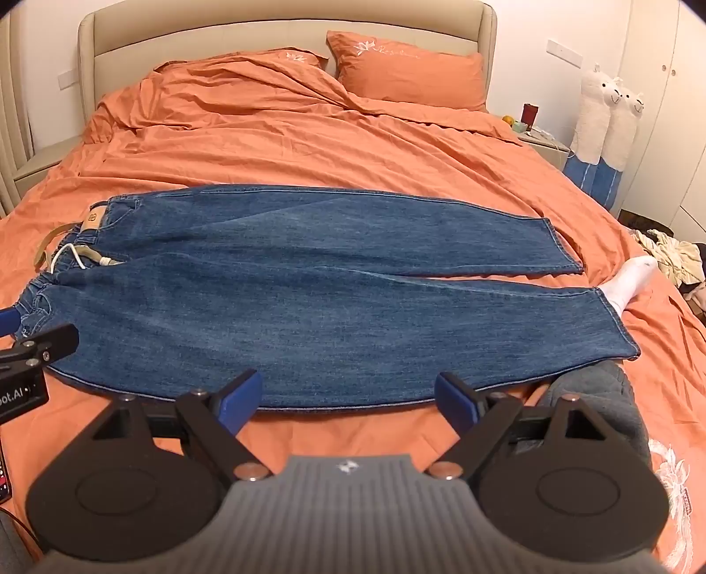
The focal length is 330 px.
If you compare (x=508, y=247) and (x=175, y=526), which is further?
(x=508, y=247)

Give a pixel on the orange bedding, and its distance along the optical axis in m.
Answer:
[308, 132], 0.817 m

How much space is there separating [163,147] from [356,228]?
25.34 inches

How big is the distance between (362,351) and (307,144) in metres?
0.59

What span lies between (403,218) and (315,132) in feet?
1.43

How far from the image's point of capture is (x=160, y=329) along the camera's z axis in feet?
1.15

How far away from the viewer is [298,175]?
2.160ft

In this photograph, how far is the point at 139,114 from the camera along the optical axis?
0.84 m

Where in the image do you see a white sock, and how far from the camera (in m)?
(627, 277), 0.451 m

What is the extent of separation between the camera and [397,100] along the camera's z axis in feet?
3.61

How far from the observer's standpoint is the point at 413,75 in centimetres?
107.6

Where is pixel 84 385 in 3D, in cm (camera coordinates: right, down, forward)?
(-32.5, 10.8, 28.8)

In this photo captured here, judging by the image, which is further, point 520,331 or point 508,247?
point 508,247

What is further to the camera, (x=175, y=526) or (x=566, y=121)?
(x=566, y=121)

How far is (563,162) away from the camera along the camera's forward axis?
1501 millimetres

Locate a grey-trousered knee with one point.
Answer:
(591, 397)

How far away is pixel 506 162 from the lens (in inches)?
32.96

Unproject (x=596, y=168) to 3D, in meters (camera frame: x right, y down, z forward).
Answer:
(1.479, -0.772, 1.472)

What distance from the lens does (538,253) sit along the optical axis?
0.55 meters

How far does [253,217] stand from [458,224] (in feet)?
1.20
